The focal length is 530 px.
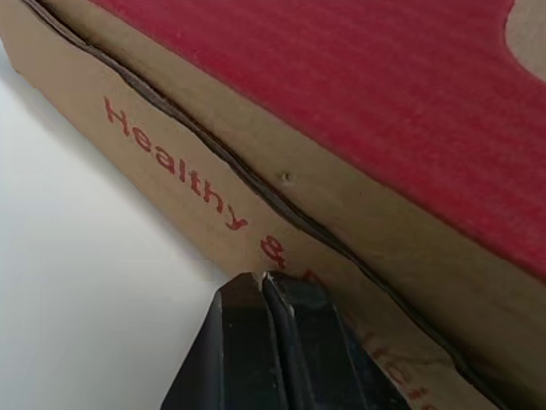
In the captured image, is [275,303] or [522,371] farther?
[275,303]

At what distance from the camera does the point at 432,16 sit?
0.268ft

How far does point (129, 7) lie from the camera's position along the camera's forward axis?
8.9cm

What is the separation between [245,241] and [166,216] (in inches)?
1.44

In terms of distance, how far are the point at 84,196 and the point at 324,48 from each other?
0.270 feet

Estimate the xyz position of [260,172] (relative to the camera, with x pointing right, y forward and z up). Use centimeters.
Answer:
(-0.2, 8.2, 0.5)

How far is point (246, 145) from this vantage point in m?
0.08

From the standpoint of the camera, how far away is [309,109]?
71 mm

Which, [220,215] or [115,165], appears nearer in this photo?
[220,215]

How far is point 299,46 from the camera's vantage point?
0.08 meters

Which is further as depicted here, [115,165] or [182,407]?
[115,165]

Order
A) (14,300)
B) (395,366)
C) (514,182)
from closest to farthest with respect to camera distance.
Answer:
(514,182)
(395,366)
(14,300)

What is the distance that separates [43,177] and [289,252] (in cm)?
8.2

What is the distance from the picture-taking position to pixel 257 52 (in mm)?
78

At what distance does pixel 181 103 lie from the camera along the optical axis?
0.293 ft

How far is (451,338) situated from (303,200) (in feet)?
0.09

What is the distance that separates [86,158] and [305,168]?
8.6cm

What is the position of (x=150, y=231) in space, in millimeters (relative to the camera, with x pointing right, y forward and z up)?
(-31, 133, -7)

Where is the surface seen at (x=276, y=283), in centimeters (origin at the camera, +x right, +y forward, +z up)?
(0.1, 8.8, -1.3)

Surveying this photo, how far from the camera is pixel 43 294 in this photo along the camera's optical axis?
12.1 centimetres

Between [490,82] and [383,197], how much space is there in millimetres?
22

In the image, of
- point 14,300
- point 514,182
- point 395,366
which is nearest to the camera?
point 514,182

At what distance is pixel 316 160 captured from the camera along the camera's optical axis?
7.1 centimetres
